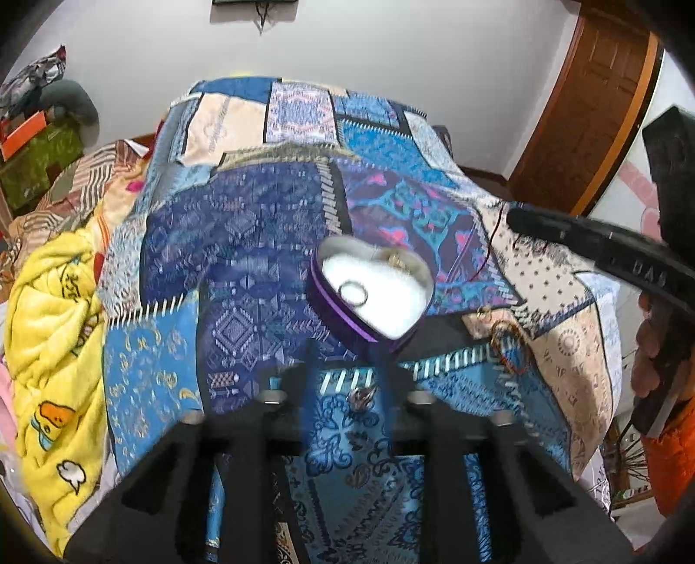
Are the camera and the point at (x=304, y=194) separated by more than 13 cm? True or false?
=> true
